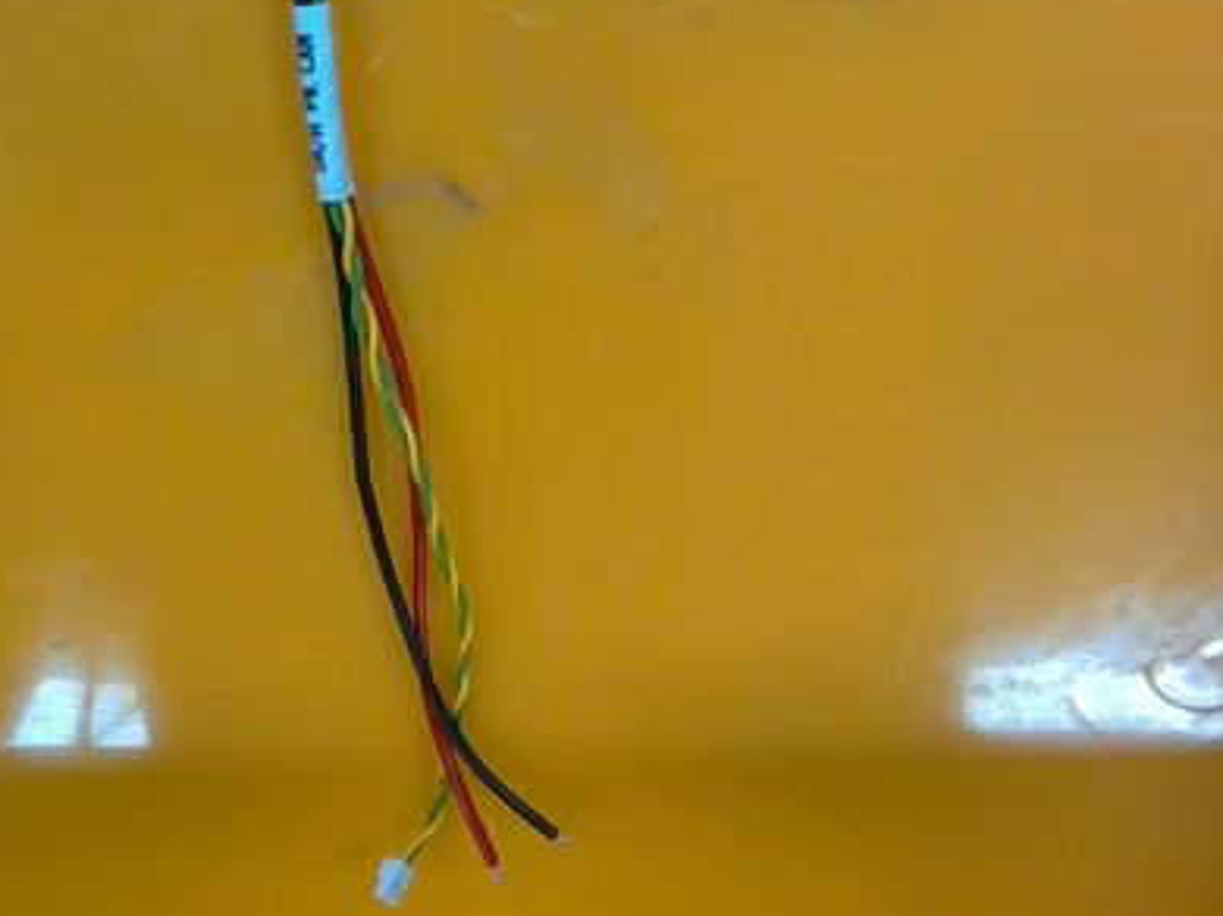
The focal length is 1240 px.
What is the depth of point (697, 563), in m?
0.17
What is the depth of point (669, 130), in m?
0.15
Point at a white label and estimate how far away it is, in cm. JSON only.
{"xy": [312, 29], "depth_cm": 14.7}
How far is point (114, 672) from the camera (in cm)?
18.3
